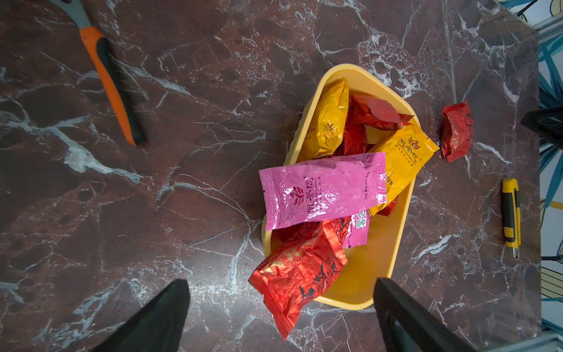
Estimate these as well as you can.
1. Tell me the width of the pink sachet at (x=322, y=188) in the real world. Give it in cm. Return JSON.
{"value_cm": 5.3}
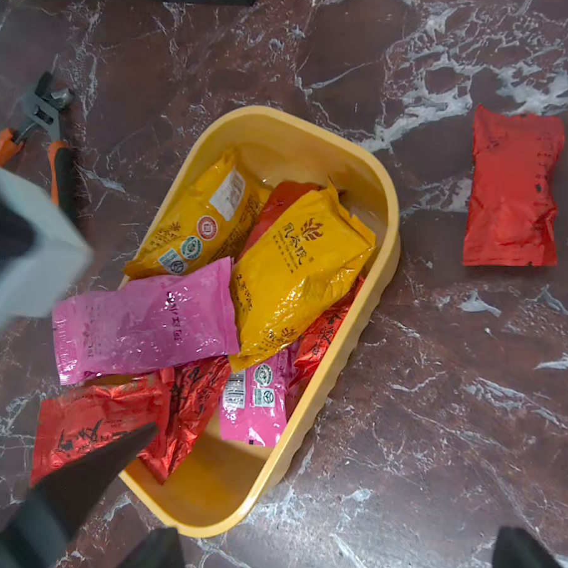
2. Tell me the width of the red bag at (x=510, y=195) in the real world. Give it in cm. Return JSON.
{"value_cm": 4.4}
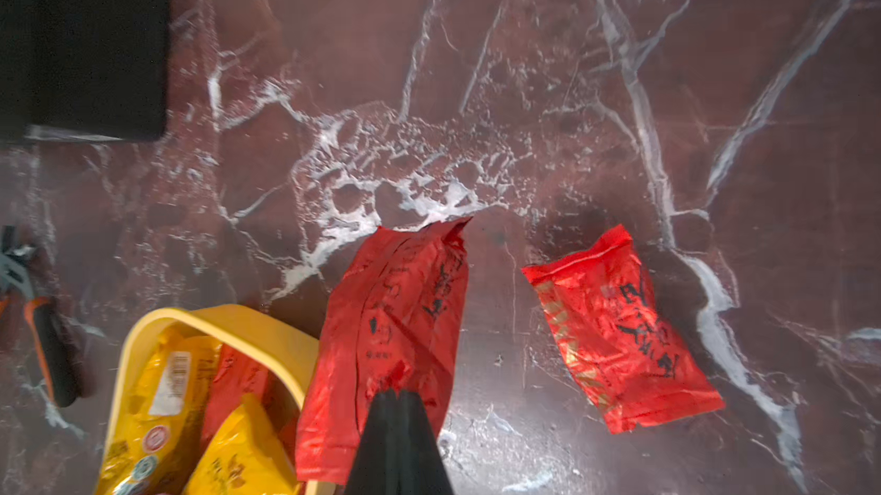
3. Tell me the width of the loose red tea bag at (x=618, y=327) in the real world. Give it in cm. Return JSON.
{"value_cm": 4.9}
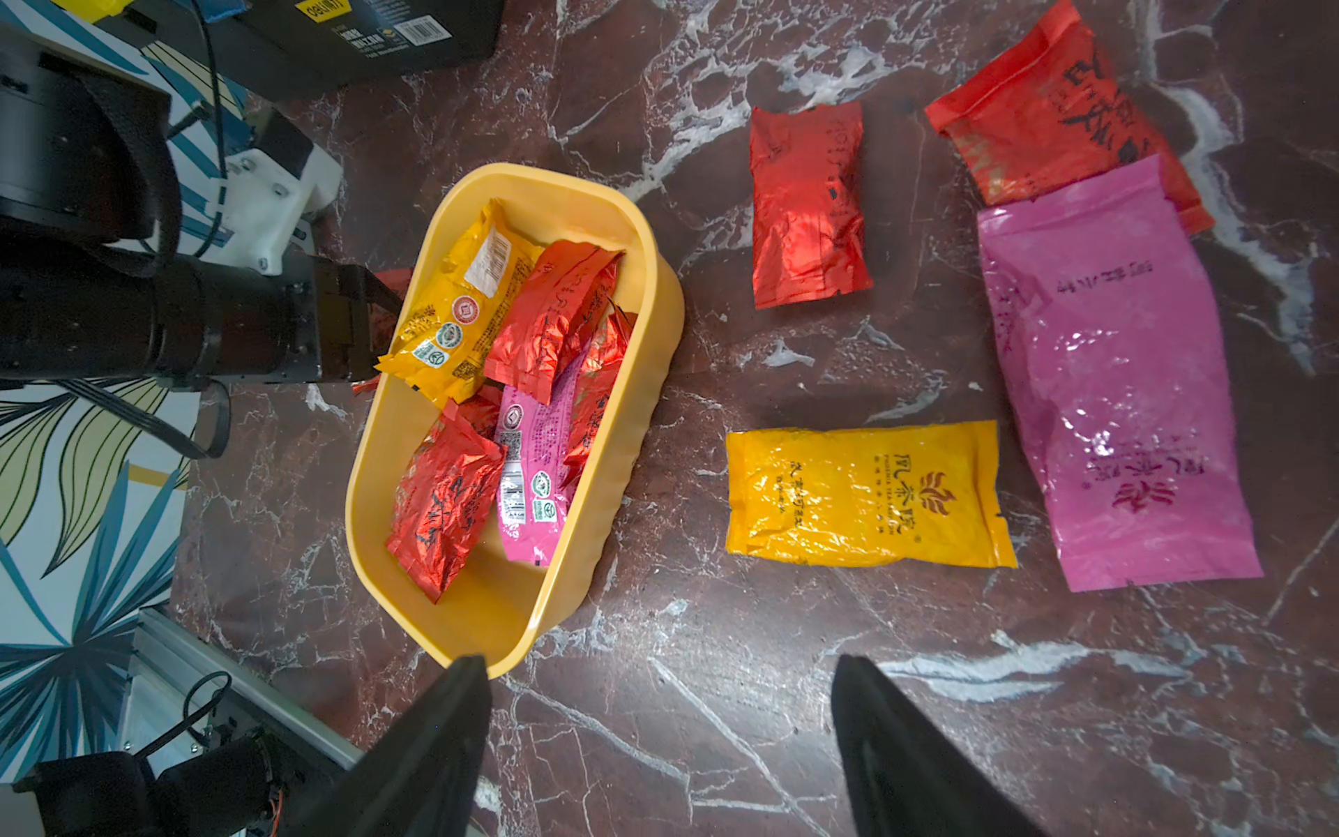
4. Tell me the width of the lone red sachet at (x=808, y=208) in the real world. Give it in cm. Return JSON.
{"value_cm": 4.8}
